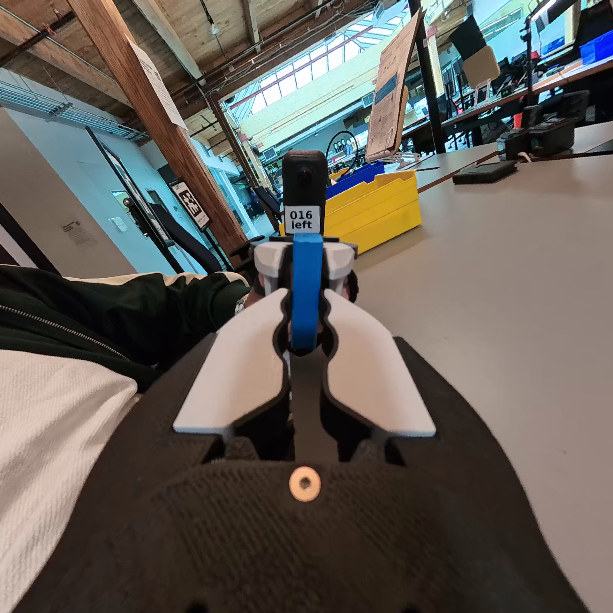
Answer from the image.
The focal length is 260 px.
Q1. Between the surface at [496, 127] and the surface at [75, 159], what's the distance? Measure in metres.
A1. 5.24

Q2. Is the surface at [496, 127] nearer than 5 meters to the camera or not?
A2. Yes

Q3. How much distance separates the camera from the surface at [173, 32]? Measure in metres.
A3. 3.52

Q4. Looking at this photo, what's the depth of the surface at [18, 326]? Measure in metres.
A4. 0.29

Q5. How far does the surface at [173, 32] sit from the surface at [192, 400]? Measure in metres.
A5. 5.42

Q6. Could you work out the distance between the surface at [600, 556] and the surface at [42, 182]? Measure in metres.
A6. 4.78

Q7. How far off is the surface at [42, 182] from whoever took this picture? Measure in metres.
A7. 3.13

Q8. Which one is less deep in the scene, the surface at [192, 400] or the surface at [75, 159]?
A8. surface at [192, 400]

